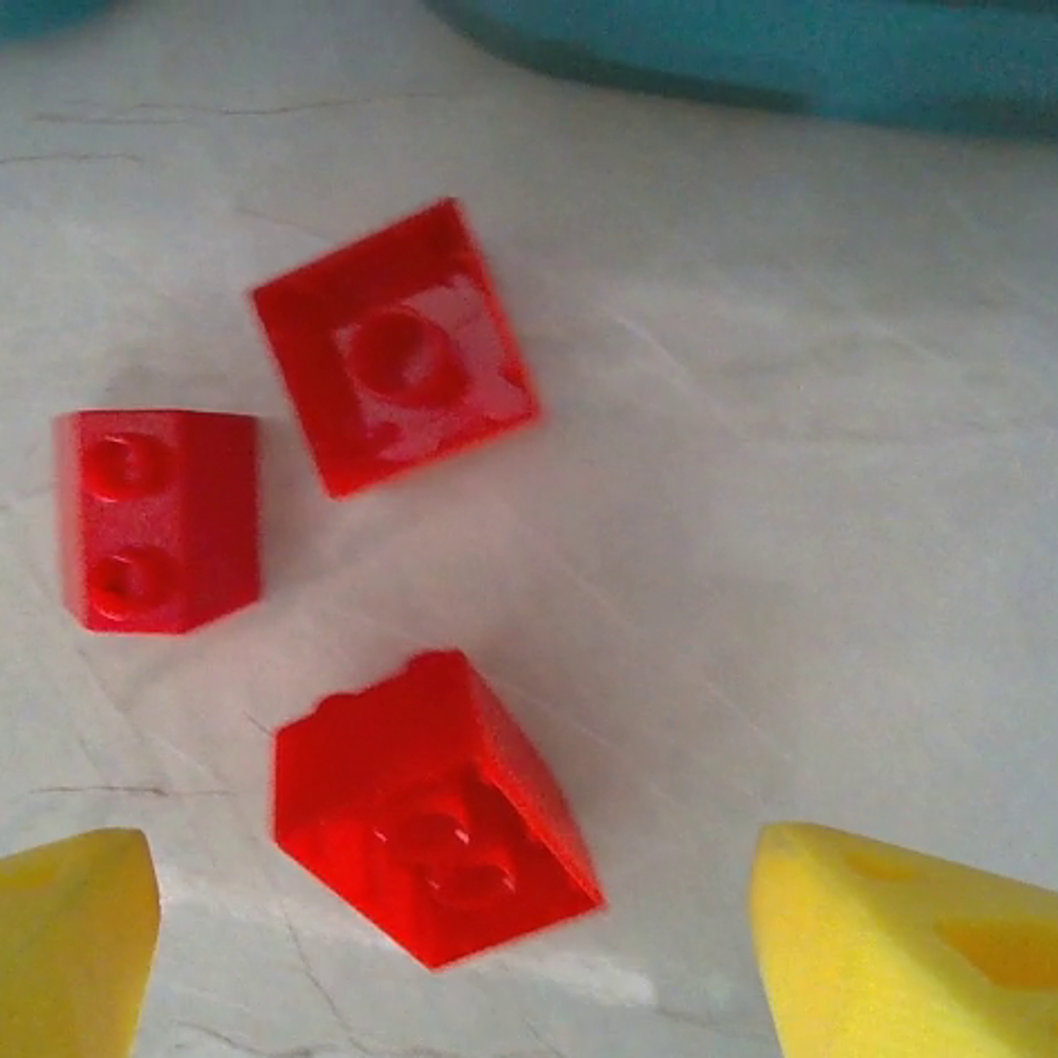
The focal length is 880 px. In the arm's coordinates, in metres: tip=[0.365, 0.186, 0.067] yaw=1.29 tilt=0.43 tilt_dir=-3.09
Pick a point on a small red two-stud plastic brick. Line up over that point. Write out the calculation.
Small red two-stud plastic brick: at (413, 794)
Spot straight below the gripper: (474, 797)
Error right in the image ≈ -0.008 m
Error up in the image ≈ 0.001 m
Image right, in the arm's axes = (cos(yaw), sin(yaw)) = (cos(1.29), sin(1.29)) = (0.277, 0.961)
Image up, in the arm's axes = (-sin(yaw), cos(yaw)) = (-0.961, 0.277)
Move = error right * image right + error up * image up = -0.008 * (0.277, 0.961) + 0.001 * (-0.961, 0.277) = (-0.003, -0.007) m
Goal = tip + move = (0.365, 0.186) + (-0.003, -0.007) = (0.362, 0.179) m
Length of the move = sqrt((-0.003)^2 + (-0.007)^2) = 0.008 m
Lined up to begin with (within 0.02 m)? 0.008 < 0.02, so yes
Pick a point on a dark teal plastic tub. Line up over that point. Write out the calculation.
Dark teal plastic tub: at (1041, 68)
Spot straight below the gripper: (474, 797)
Error right in the image ≈ 0.077 m
Error up in the image ≈ 0.098 m
Image right, in the arm's axes = (cos(yaw), sin(yaw)) = (cos(1.29), sin(1.29)) = (0.277, 0.961)
Image up, in the arm's axes = (-sin(yaw), cos(yaw)) = (-0.961, 0.277)
Move = error right * image right + error up * image up = 0.077 * (0.277, 0.961) + 0.098 * (-0.961, 0.277) = (-0.073, 0.101) m
Goal = tip + move = (0.365, 0.186) + (-0.073, 0.101) = (0.292, 0.287) m
Length of the move = sqrt((-0.073)^2 + 0.101^2) = 0.125 m
Lined up to begin with (within 0.02 m)? 0.125 >= 0.02, so no
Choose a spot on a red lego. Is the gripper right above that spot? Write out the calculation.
Red lego: at (388, 335)
Spot straight below the gripper: (474, 797)
Error right in the image ≈ -0.012 m
Error up in the image ≈ 0.062 m
Image right, in the arm's axes = (cos(yaw), sin(yaw)) = (cos(1.29), sin(1.29)) = (0.277, 0.961)
Image up, in the arm's axes = (-sin(yaw), cos(yaw)) = (-0.961, 0.277)
Move = error right * image right + error up * image up = -0.012 * (0.277, 0.961) + 0.062 * (-0.961, 0.277) = (-0.063, 0.006) m
Goal = tip + move = (0.365, 0.186) + (-0.063, 0.006) = (0.302, 0.192) m
Length of the move = sqrt((-0.063)^2 + 0.006^2) = 0.063 m
Lined up (within 0.02 m)? 0.063 >= 0.02, so no
